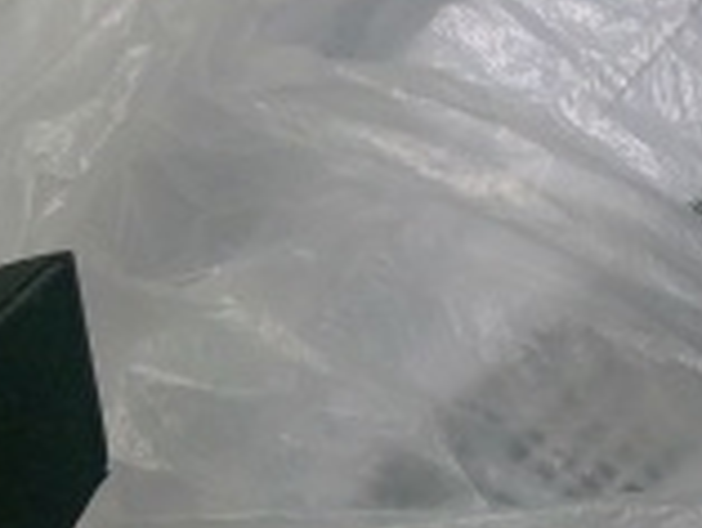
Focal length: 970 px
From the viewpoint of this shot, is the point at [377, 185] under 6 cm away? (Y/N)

N

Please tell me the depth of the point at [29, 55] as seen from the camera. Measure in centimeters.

approximately 18.1 cm

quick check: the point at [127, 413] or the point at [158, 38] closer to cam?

the point at [127, 413]

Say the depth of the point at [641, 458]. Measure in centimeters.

approximately 13.2 cm

